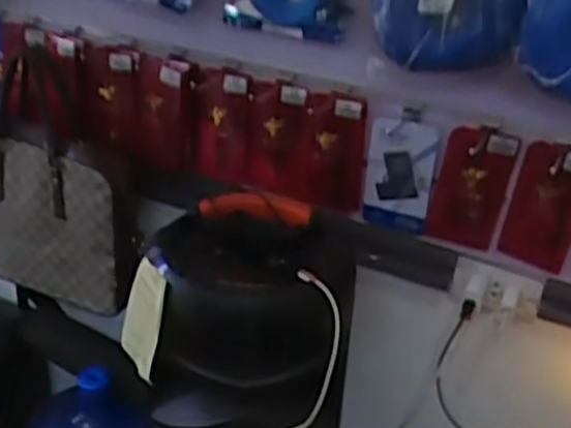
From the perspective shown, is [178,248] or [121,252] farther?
[121,252]

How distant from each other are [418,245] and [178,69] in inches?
16.09

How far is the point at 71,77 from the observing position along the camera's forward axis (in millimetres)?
1008

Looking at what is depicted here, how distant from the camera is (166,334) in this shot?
90.7cm

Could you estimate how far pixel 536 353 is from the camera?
1.12 meters

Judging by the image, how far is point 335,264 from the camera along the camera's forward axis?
110.9cm

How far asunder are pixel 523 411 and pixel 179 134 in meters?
0.64

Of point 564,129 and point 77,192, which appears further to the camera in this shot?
point 77,192

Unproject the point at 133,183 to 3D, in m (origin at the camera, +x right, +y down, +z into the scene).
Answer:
(-0.222, -0.045, 1.143)

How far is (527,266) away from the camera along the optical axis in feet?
3.50

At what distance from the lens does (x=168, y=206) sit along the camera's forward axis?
116.9 cm

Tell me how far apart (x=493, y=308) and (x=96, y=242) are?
1.863 feet

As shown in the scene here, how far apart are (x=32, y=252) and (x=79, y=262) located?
3.21 inches

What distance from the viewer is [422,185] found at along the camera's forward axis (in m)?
1.10

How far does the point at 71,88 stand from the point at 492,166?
0.55 meters

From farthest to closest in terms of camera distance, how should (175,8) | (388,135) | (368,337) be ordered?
(368,337), (388,135), (175,8)

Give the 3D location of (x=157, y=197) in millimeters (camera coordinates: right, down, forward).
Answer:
(-192, -24, 1169)

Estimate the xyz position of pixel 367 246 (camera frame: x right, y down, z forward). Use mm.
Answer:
(115, 46, 1106)

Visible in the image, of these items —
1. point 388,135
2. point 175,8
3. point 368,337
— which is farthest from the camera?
point 368,337

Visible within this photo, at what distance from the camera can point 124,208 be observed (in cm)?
112.1

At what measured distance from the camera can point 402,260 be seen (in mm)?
1101

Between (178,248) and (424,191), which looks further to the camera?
(424,191)

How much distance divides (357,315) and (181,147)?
0.35 metres
